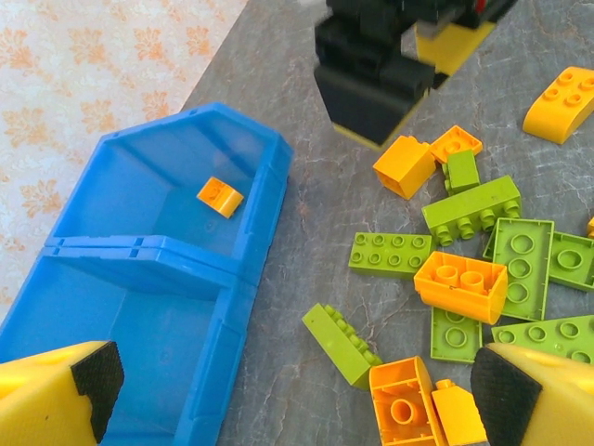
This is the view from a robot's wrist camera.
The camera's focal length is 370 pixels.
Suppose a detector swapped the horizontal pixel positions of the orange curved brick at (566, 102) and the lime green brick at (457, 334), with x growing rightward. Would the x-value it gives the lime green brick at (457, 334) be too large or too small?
too large

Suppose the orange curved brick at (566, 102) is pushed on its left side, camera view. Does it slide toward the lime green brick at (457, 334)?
no

